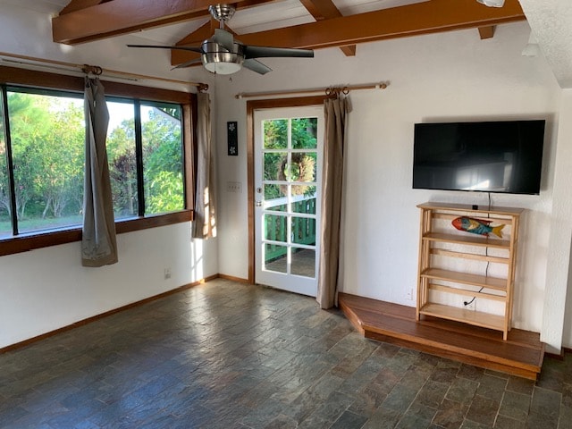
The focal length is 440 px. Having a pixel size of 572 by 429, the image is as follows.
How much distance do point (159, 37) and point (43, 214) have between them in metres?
2.06

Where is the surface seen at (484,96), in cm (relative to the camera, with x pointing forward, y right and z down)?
(356, 163, -96)

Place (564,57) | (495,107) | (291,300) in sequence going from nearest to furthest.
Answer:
1. (564,57)
2. (495,107)
3. (291,300)

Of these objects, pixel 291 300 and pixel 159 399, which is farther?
pixel 291 300

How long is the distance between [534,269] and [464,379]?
1.12 metres

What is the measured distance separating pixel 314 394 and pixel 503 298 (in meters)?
1.71

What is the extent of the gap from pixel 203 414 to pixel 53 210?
88.2 inches

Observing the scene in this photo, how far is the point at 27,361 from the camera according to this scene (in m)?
3.29

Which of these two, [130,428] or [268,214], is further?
[268,214]

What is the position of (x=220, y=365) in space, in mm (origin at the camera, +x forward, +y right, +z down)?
(3260, -491, 1126)

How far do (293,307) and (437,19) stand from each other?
9.42 ft

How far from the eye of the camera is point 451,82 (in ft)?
12.1

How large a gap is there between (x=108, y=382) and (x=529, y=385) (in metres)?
2.89

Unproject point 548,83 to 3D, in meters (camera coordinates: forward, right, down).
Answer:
(3.30, 1.99, -0.99)

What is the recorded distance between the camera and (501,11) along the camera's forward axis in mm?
2727

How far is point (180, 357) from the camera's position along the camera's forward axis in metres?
3.37

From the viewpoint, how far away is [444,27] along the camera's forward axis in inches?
118

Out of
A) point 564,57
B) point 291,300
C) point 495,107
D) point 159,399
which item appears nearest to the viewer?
point 564,57

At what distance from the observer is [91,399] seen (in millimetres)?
2797

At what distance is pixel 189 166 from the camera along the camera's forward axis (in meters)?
4.91

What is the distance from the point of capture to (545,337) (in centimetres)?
336

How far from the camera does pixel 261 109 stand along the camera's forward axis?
188 inches

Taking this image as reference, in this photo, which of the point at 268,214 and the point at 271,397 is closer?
the point at 271,397
